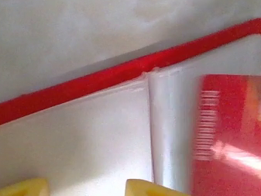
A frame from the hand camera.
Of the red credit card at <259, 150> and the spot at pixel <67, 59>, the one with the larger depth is the red credit card at <259, 150>.
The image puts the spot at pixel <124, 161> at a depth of 11.7 cm.
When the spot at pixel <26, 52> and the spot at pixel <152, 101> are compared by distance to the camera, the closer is the spot at pixel <26, 52>.
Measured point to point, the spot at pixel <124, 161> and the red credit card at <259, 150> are 4.7 cm apart.
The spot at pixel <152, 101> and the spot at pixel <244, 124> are 3.4 cm apart.
